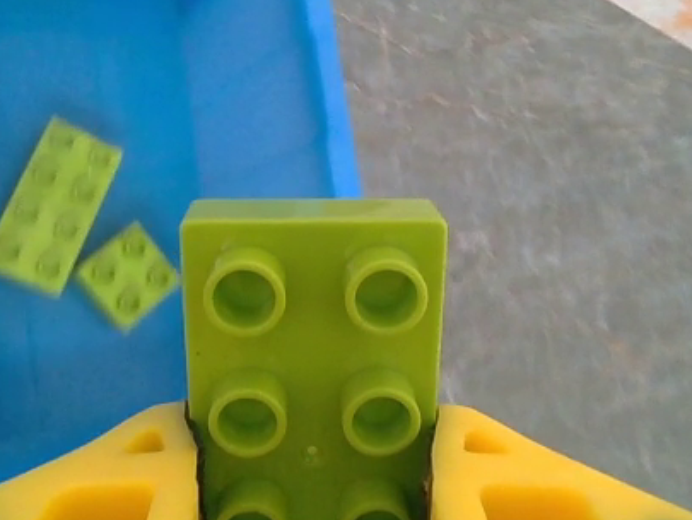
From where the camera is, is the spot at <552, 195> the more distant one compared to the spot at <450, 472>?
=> yes
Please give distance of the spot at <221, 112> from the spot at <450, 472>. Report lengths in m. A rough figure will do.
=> approx. 0.24 m
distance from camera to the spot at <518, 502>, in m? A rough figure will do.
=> approx. 0.07 m
